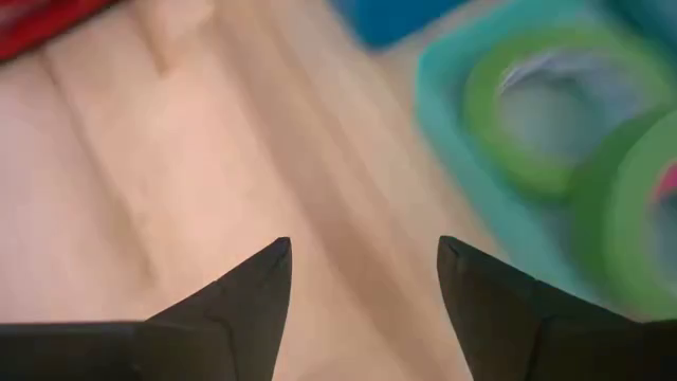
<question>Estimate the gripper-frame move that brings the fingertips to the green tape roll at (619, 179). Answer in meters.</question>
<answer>right: 0.130 m, then up: 0.003 m, then forward: 0.064 m</answer>
